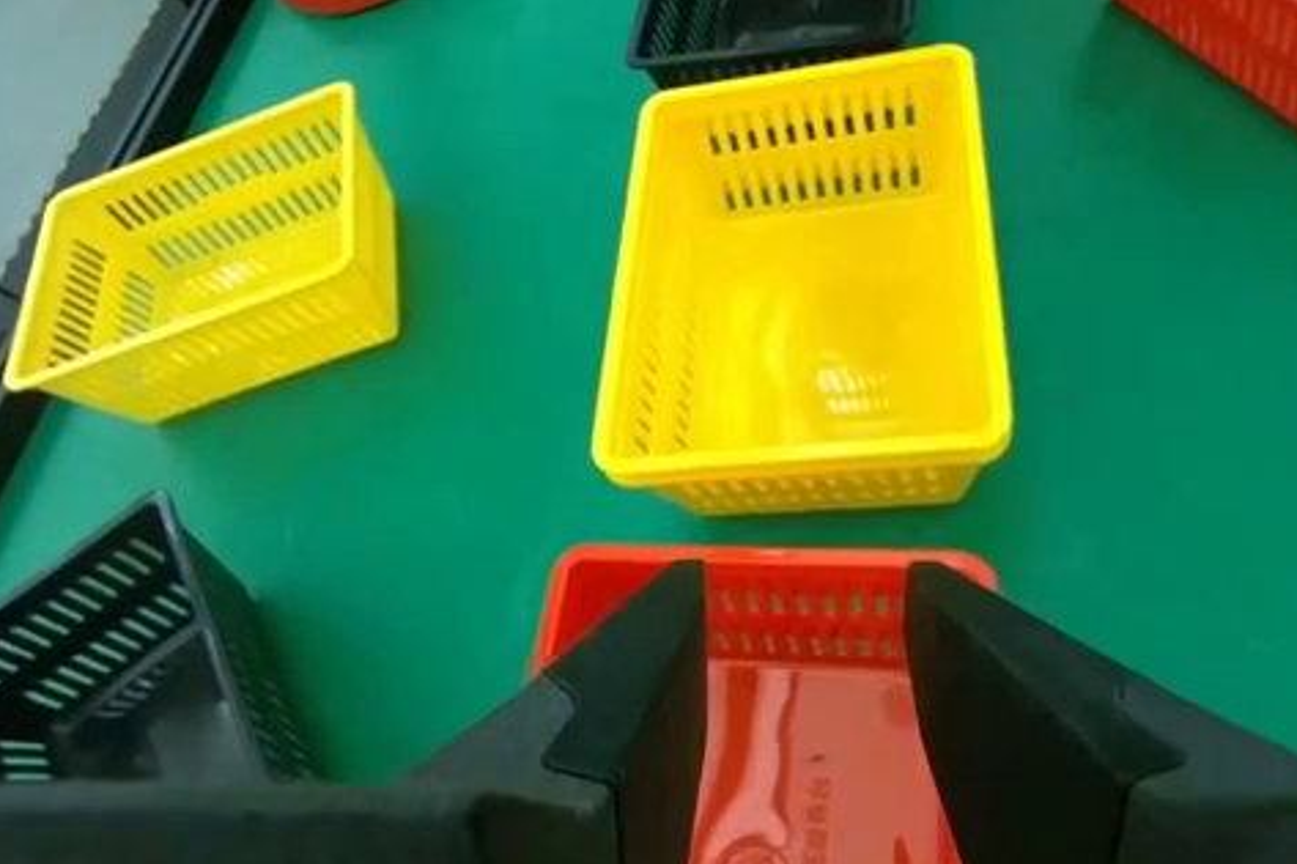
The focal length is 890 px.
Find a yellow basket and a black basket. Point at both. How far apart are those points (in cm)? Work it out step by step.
Yellow basket: at (804, 374), depth ≈ 32.6 cm
Black basket: at (102, 684), depth ≈ 33.7 cm
Difference across the image ≈ 29.2 cm
Depth difference = 33.7 − 32.6 = 1.1 cm
Straight-line distance = √(difference across the image² + depth difference²) = √(29.2² + 1.1²) = 29.2 cm
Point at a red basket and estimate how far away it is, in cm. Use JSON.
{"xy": [821, 846], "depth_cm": 25.2}
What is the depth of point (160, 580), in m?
0.324
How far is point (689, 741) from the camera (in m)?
0.088
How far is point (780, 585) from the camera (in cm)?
24.3
